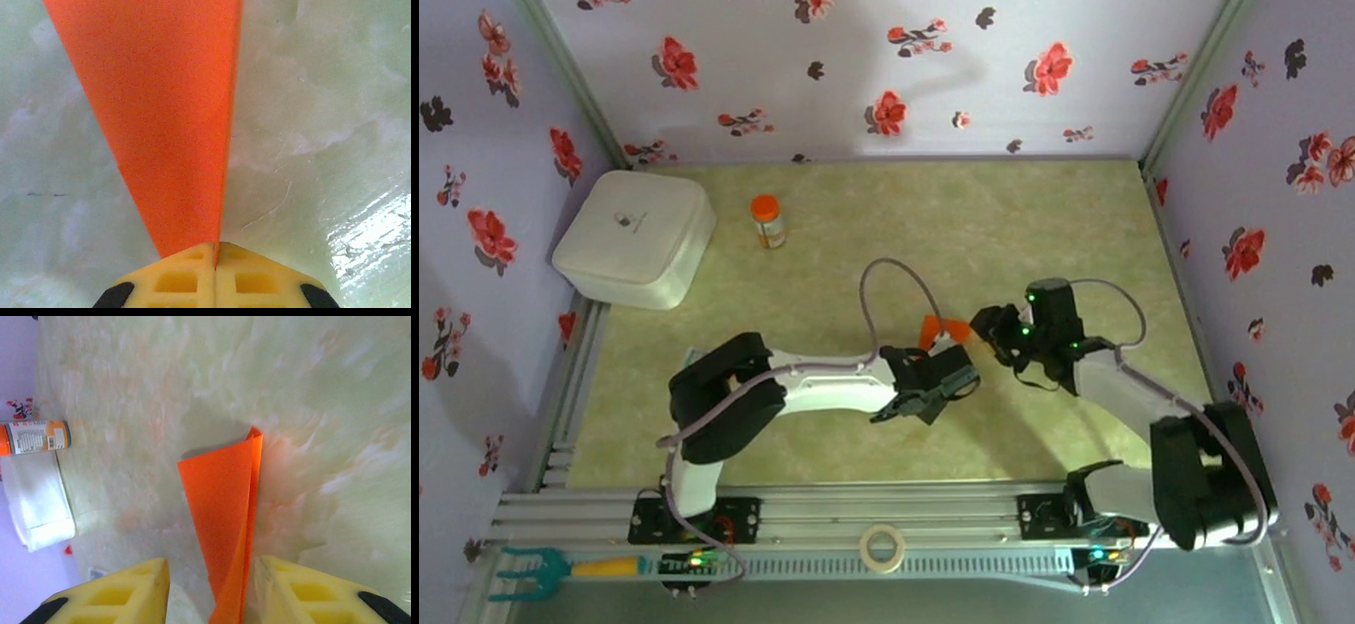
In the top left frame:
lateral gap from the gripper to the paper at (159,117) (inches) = 0.9 to the left
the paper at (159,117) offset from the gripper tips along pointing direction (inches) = 1.1
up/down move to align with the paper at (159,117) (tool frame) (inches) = 1.4 up
